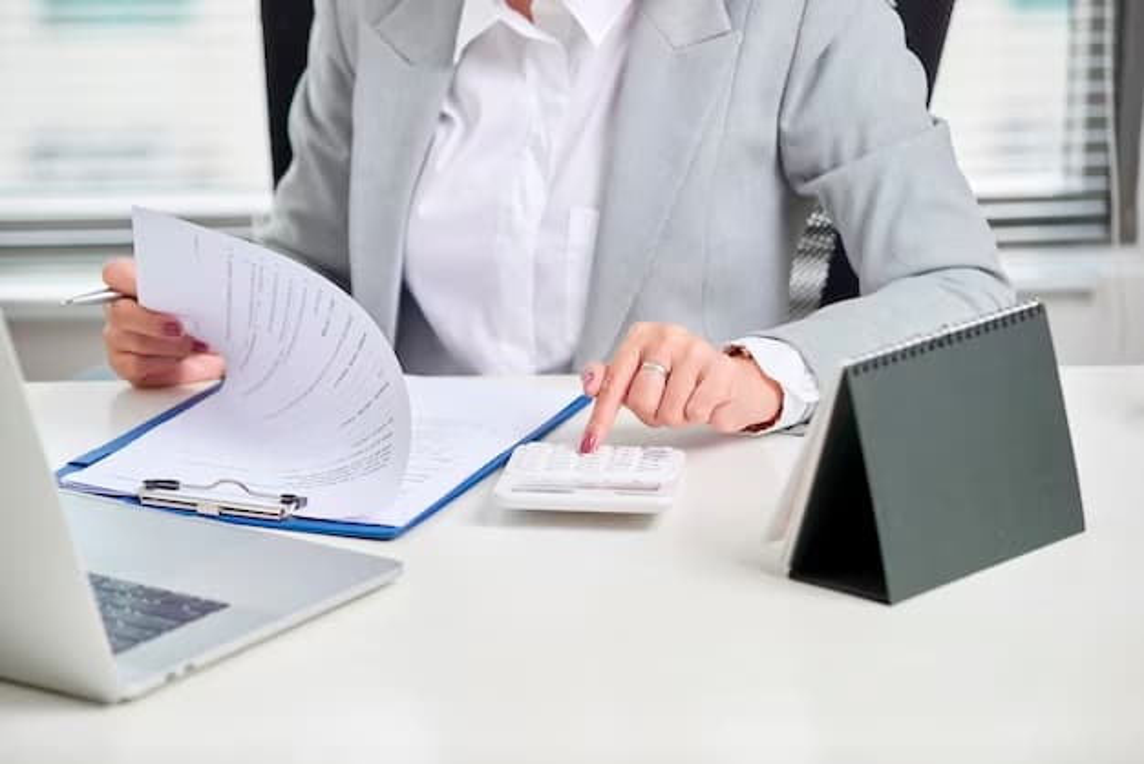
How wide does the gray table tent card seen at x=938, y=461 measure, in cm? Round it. Around 19 cm
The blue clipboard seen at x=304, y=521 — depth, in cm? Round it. Around 172 cm
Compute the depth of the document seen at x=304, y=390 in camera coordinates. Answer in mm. Around 1812 mm
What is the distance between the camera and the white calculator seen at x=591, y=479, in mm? Around 1746 mm
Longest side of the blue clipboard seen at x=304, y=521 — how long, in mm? Around 310 mm
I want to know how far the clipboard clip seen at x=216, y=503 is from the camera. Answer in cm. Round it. Around 174 cm
